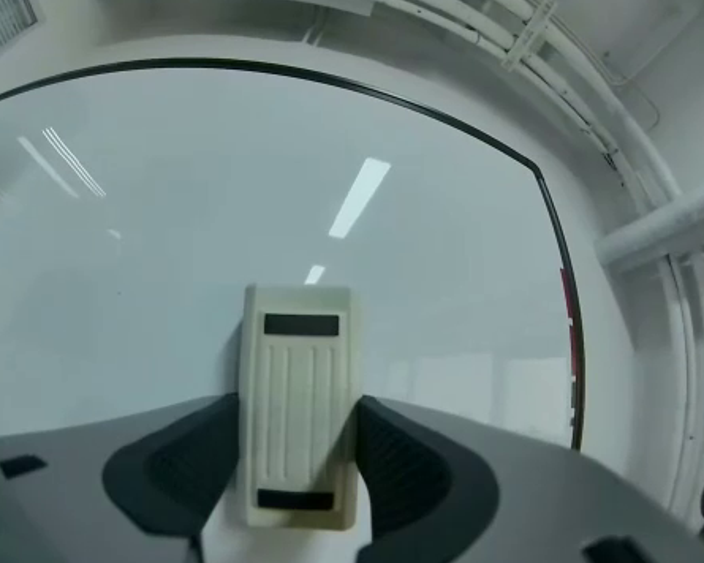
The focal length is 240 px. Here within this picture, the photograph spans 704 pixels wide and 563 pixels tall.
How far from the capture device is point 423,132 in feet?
0.77

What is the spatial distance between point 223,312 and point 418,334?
0.13 metres

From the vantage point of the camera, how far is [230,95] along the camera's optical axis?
171mm

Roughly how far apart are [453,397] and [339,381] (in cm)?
10.0

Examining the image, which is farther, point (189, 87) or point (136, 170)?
point (189, 87)

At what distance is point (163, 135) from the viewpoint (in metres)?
0.14

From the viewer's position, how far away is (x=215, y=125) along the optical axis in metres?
0.16

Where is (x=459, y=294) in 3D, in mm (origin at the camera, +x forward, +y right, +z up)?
(184, 83, -10)

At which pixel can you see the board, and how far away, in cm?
(264, 207), 15.1 cm

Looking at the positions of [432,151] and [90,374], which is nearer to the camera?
[90,374]

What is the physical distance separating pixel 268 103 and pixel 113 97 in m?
0.18

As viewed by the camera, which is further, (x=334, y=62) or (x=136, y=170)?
(x=334, y=62)

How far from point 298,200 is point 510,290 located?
0.20 meters

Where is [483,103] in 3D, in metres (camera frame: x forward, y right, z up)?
(1.074, 0.747, 0.924)

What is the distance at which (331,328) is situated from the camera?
10.9 centimetres

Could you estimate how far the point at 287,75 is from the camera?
20.1 cm

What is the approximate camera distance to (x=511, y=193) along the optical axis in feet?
0.84

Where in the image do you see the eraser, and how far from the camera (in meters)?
(298, 408), 0.098 meters

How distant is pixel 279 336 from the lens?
103 mm
